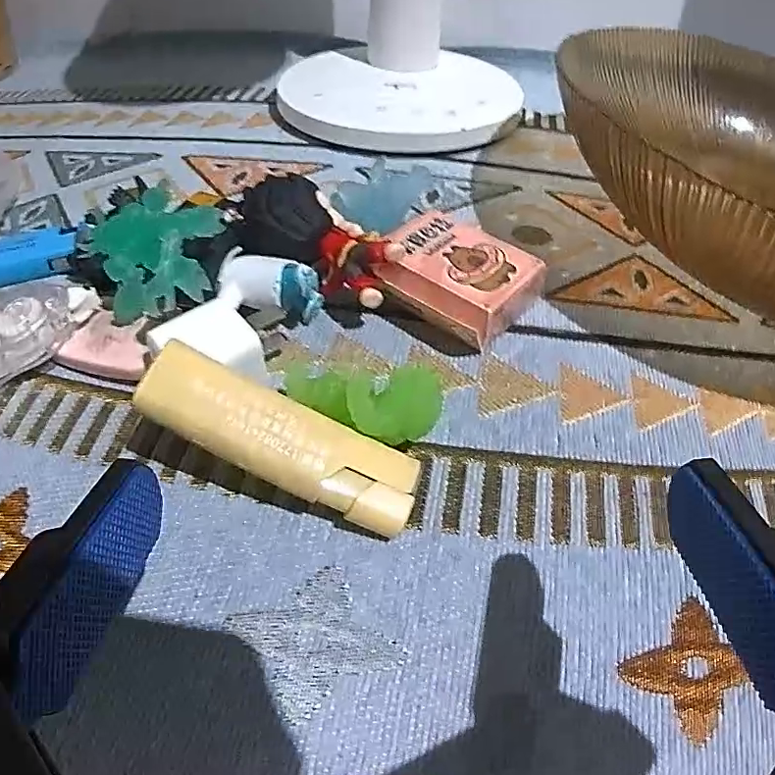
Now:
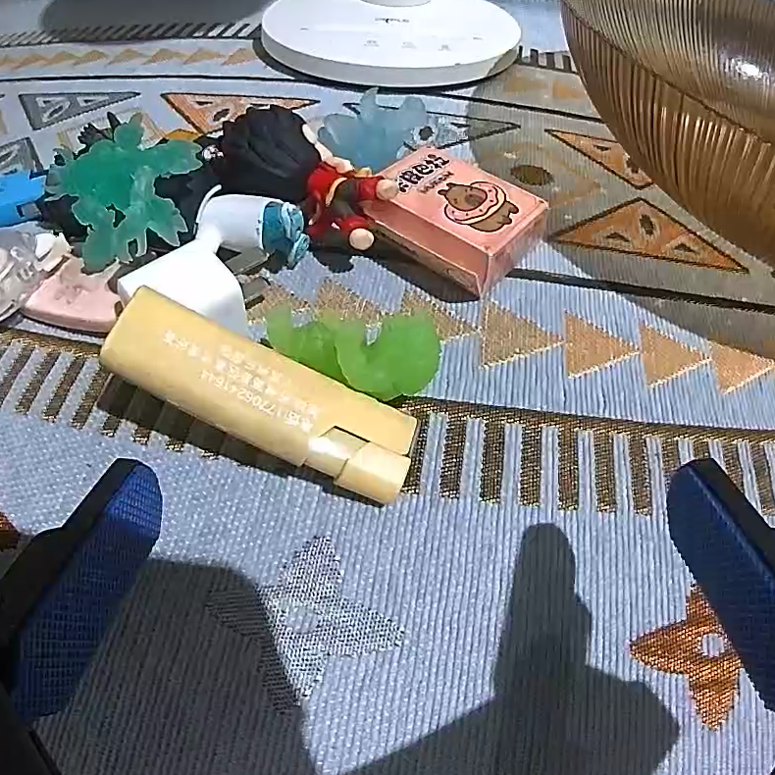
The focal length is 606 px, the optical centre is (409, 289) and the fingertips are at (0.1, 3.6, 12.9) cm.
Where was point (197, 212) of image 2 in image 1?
[219, 271]
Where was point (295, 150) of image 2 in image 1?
[310, 215]
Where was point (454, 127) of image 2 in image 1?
[459, 190]
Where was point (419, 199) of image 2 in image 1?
[424, 261]
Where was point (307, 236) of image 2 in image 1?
[321, 295]
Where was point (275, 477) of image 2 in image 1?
[290, 513]
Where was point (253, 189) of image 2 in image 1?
[271, 251]
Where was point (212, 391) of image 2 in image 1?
[234, 434]
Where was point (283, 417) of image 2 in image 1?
[297, 458]
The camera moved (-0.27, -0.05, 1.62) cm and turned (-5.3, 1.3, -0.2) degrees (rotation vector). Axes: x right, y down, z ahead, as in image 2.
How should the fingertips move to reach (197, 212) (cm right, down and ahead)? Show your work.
Match in image 1: (219, 271)
Lens distortion: small
Without the rotation = (219, 271) rotated by (5.3, -1.3, 0.2) degrees = (203, 214)
Disparity in x = 203 - 197 = 6 px, too small to triangulate
Depth by eye ≈ 18.4 cm
Right of the camera ≈ -6.8 cm
Down from the camera ≈ -2.5 cm
Offset = (right, down, depth) - fingertips = (-6.8, -2.5, 18.4) - (0.1, 3.6, 12.9) = (-6.9, -6.1, 5.5) cm
Between the fingers? no
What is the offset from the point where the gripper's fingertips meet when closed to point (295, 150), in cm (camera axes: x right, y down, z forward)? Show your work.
Match in image 1: (310, 215)
Lens distortion: small
Without the rotation = (310, 215) rotated by (5.3, -1.3, 0.2) degrees = (294, 156)
Disparity in y = 156 - 150 = 6 px, too small to triangulate
Depth by eye ≈ 19.2 cm
Right of the camera = (x - centre x) · depth / focal length = (295 - 409) · 19.2 / 606 = -3.6 cm
Down from the camera = (y - centre y) · depth / focal length = (150 - 289) · 19.2 / 606 = -4.4 cm
Offset = (right, down, depth) - fingertips = (-3.6, -4.4, 19.2) - (0.1, 3.6, 12.9) = (-3.7, -8.0, 6.3) cm
Between the fingers? no
